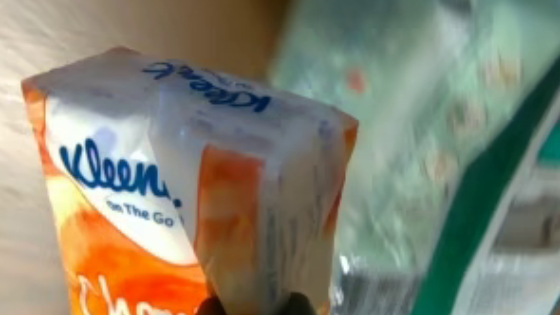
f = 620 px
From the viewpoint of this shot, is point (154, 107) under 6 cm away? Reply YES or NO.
NO
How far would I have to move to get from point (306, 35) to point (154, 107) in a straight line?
The direct distance between point (306, 35) and point (154, 107) works out to 9.9 cm.
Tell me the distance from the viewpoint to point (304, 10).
From the lens, point (304, 10) is about 18.2 cm away.
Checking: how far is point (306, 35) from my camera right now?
Point (306, 35) has a depth from the camera of 18.4 cm.
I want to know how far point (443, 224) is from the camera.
From where the picture was taken, point (443, 224) is about 25.4 cm away.
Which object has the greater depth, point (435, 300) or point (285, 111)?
From the camera's viewpoint, the farther of point (435, 300) and point (285, 111) is point (435, 300).
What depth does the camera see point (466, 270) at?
Point (466, 270) has a depth from the camera of 27.5 cm.
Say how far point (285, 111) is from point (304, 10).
Measured point to point, point (285, 111) and point (304, 10) are 9.4 cm apart.
